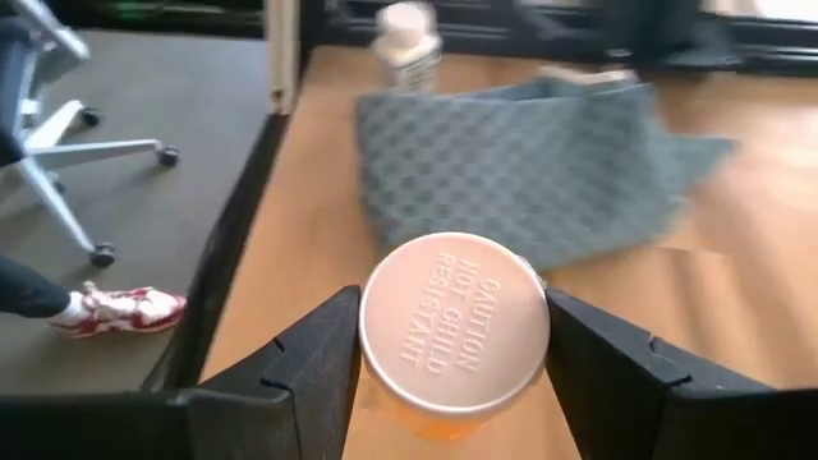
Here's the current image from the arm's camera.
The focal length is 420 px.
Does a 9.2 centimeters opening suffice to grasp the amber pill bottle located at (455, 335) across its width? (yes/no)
yes
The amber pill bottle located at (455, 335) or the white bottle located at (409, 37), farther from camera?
It would be the white bottle.
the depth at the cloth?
Estimated at 29.2 centimeters.
